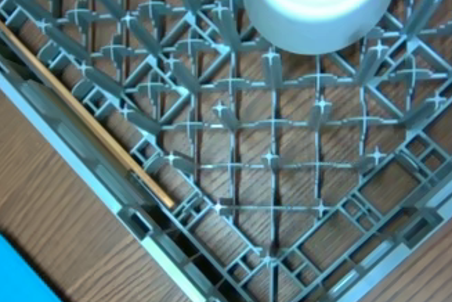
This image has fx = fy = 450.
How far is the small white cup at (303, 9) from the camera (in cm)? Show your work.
Actual span ≈ 10.2 cm
Edge pixels: (248, 9), (386, 9)
Span in pixels = 386 − 248 = 138 px
Distance = focal length × actual span / span in pixels = 450 × 10.2 / 138 = 33.3 cm
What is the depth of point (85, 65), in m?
0.436
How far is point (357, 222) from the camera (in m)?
0.387
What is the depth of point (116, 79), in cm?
44.0
